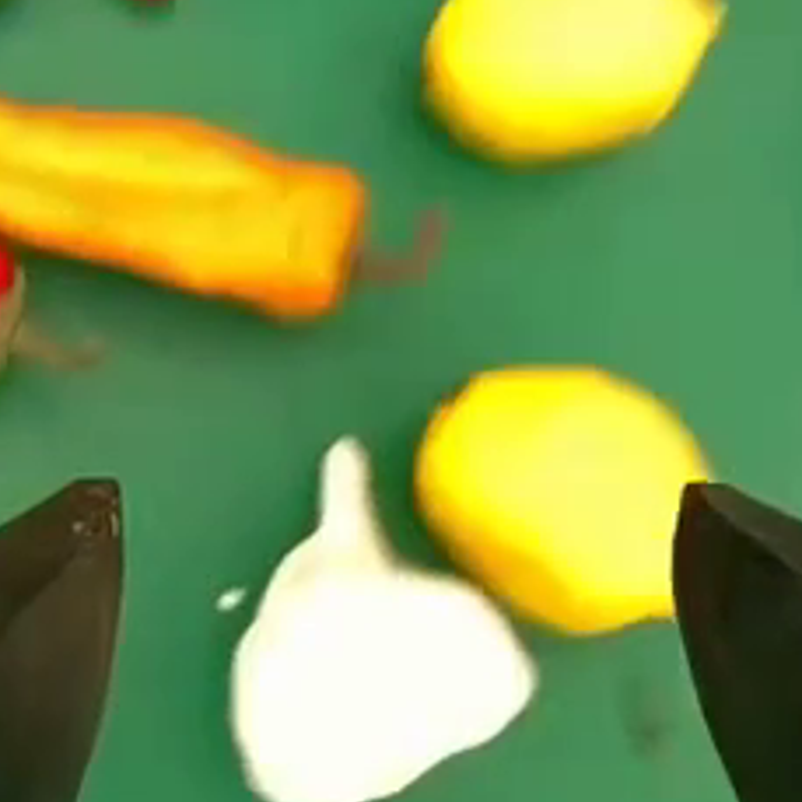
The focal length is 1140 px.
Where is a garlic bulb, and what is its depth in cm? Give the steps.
Pixel: (369, 670)
Endpoints: (236, 739), (432, 575)
Span in pixels = sqrt((432 - 236)^2 + (739 - 575)^2) = 256 px
Physical span: about 4.9 cm
Depth = focal length * physical span / span in pixels = 1140 * 4.9 / 256 = 21.8 cm
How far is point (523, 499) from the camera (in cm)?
23.3
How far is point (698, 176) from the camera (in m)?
0.312
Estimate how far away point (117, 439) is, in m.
0.248
